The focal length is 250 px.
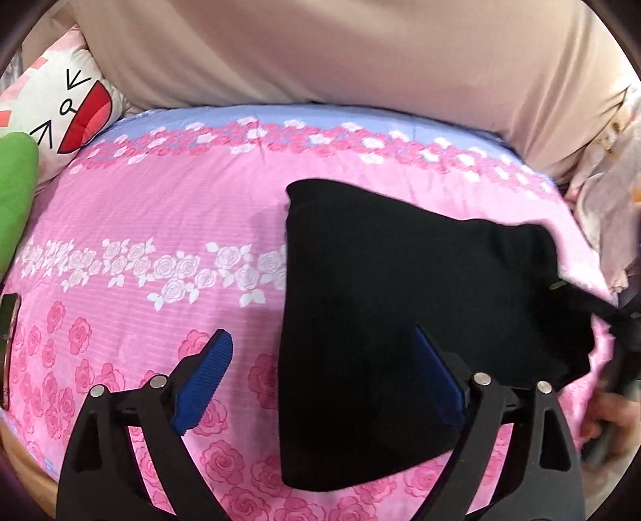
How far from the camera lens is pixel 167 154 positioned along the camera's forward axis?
30.9 centimetres

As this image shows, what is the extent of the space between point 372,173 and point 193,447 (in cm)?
34.7

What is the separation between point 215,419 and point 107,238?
0.23m

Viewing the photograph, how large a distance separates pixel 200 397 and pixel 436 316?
151mm

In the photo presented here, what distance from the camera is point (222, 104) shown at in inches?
16.64

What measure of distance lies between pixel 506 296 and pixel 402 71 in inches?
14.87

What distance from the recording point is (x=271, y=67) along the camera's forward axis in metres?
0.34

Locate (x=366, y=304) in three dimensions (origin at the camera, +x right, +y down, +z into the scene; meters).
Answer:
(0.031, 0.028, 0.156)

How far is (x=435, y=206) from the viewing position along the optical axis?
0.28 meters

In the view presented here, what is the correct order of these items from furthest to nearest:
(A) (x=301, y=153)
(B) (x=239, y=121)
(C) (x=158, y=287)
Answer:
1. (B) (x=239, y=121)
2. (A) (x=301, y=153)
3. (C) (x=158, y=287)

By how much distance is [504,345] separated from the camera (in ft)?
0.49

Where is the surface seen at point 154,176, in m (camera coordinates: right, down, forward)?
(-0.230, -0.118, 0.274)

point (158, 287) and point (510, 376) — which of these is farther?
point (158, 287)

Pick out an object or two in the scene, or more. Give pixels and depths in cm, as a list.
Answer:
- pink rose-print bedspread [160, 225]: 22.3 cm
- pants [401, 301]: 15.8 cm

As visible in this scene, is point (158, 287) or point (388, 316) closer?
point (388, 316)

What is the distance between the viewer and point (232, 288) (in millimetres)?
190

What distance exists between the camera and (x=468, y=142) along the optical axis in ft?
1.39

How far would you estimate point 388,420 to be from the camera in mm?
117
